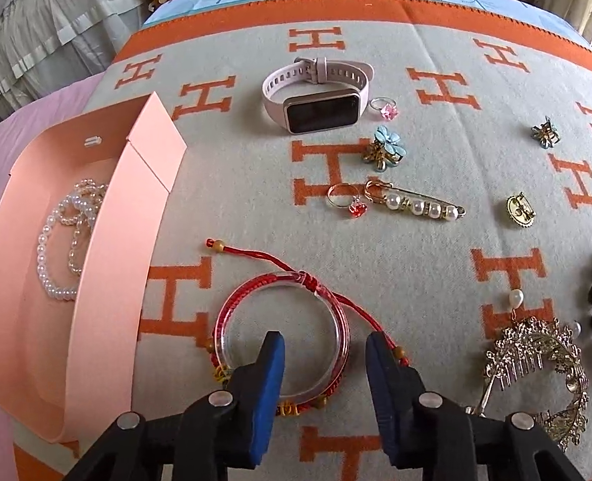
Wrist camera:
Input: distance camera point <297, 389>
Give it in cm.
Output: 12.1 centimetres
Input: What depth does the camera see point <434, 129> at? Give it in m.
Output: 0.169 metres
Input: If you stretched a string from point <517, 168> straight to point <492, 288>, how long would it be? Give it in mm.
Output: 84 millimetres
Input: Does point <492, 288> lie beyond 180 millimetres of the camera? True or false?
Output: false
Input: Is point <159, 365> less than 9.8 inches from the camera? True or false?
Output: true
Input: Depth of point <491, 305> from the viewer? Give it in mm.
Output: 123 millimetres
